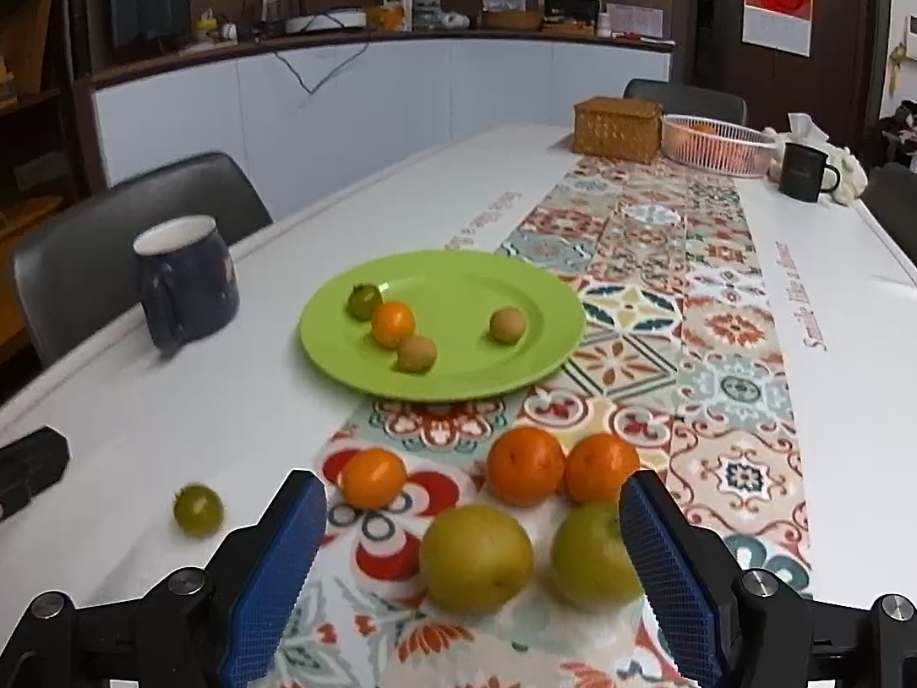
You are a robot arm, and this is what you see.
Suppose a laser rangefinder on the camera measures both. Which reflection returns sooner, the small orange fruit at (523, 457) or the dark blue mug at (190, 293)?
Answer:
the small orange fruit
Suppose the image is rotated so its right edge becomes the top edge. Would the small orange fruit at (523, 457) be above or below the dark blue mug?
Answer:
above
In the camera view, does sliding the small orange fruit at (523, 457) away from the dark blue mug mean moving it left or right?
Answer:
right
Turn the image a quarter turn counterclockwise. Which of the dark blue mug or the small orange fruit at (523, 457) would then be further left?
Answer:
the dark blue mug
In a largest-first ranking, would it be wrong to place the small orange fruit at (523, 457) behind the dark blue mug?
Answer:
no
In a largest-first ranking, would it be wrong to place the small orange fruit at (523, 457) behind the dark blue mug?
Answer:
no
